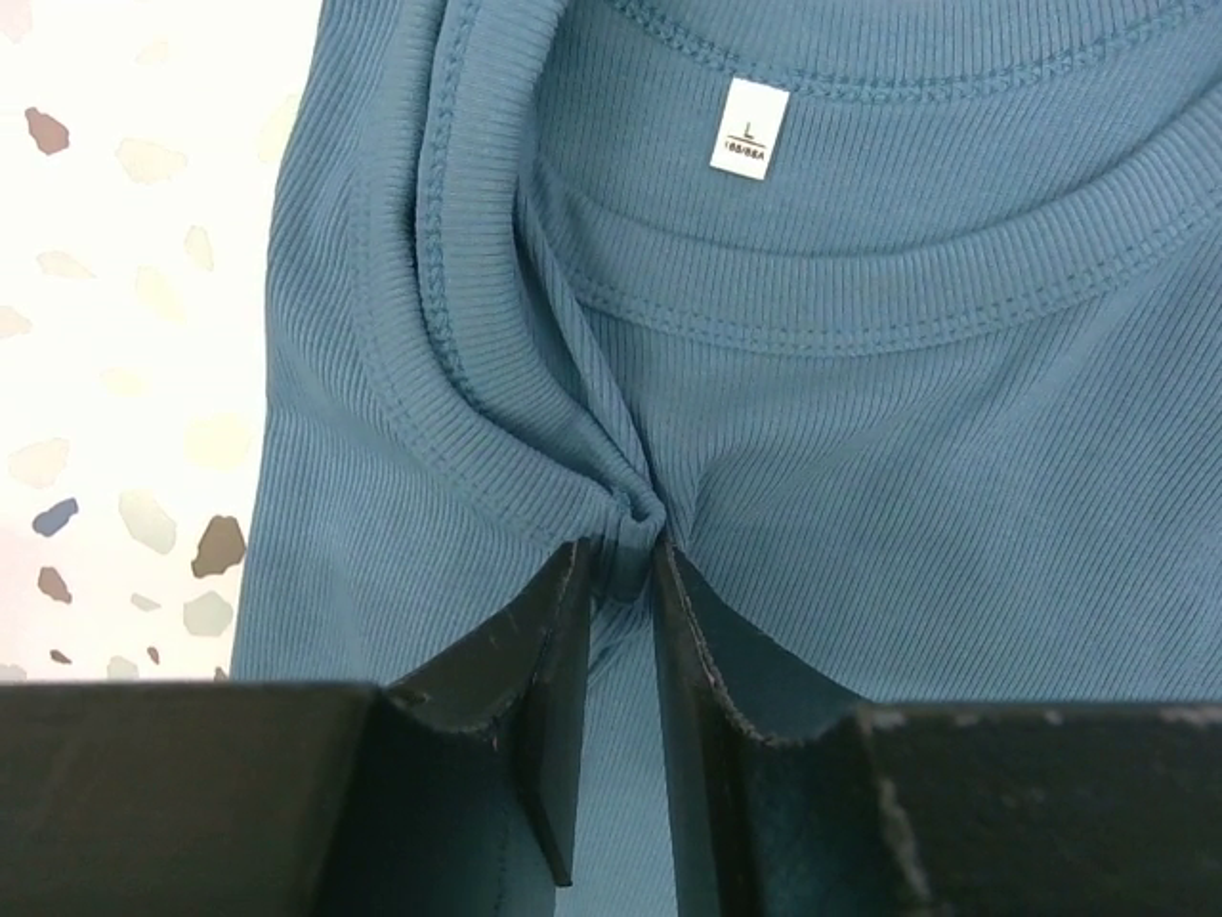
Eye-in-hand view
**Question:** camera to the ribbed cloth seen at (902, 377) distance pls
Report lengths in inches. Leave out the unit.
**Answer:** 5.7

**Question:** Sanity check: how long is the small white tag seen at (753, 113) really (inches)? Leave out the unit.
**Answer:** 0.6

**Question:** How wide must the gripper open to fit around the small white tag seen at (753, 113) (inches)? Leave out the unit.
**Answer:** 0.4

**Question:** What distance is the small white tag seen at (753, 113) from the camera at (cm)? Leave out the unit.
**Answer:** 14.0

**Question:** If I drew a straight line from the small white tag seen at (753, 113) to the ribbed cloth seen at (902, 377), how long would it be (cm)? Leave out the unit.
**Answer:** 5.7

